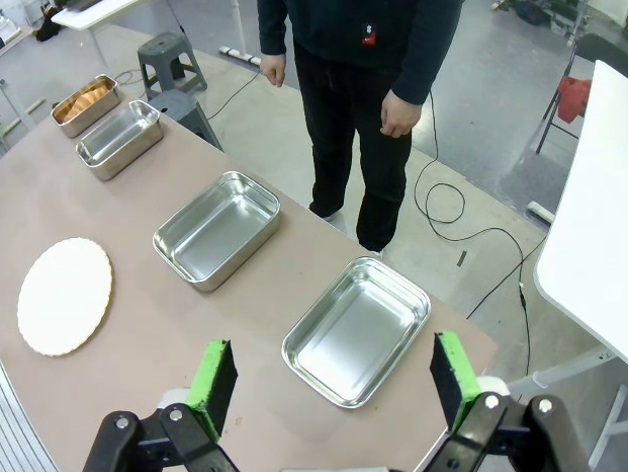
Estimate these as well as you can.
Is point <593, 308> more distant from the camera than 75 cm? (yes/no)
no
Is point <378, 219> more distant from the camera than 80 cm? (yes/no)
yes
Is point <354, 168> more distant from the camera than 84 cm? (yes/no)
yes
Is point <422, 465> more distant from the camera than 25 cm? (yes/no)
yes
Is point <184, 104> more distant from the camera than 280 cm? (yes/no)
no
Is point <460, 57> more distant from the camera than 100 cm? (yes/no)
yes
